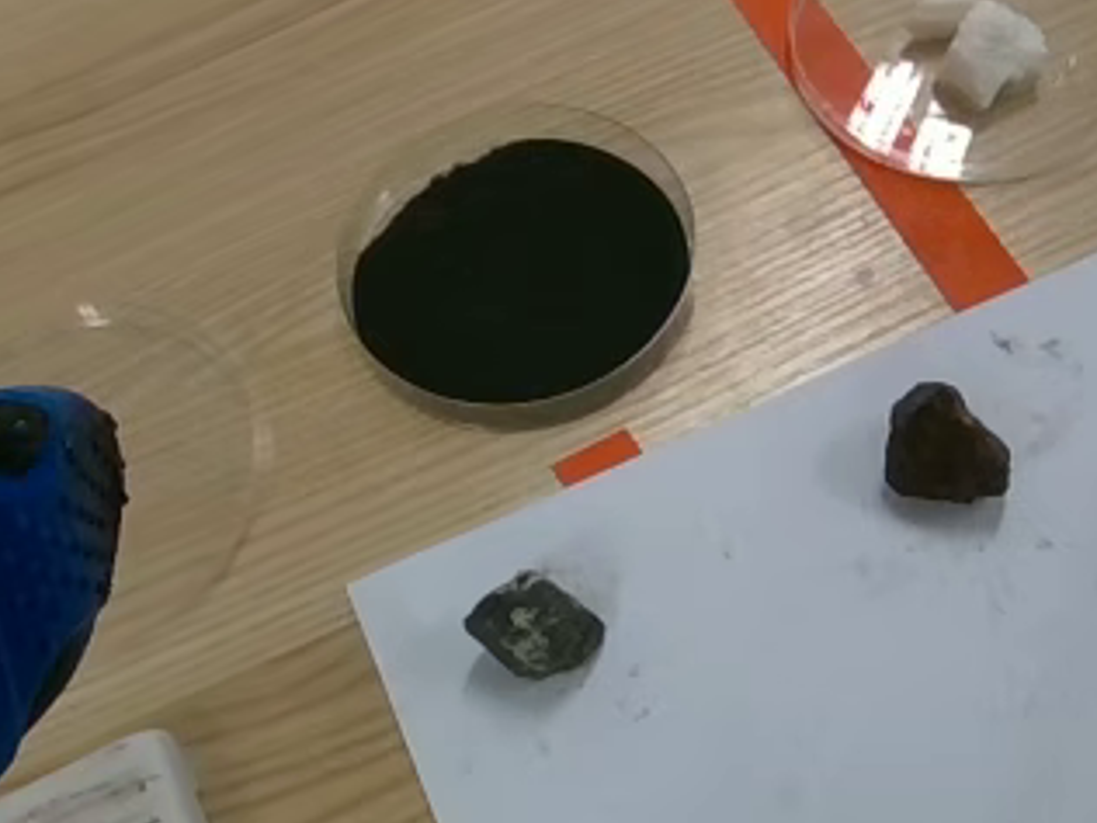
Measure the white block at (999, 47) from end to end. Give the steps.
True size ≈ 2.6 cm
Opposite edges: (971, 104), (1018, 11)
Apparent size = sqrt((1018 - 971)^2 + (104 - 11)^2) = 104 px
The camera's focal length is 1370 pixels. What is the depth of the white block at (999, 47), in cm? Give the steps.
Distance from the camera = focal length * true size / apparent size = 1370 * 2.6 / 104 = 34.2 cm
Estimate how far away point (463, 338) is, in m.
0.330
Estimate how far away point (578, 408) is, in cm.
32.2
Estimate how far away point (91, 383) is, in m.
0.342
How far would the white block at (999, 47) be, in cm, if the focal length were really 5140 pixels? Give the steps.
Distance from the camera = focal length * true size / apparent size = 5140 * 2.6 / 104 = 128.5 cm
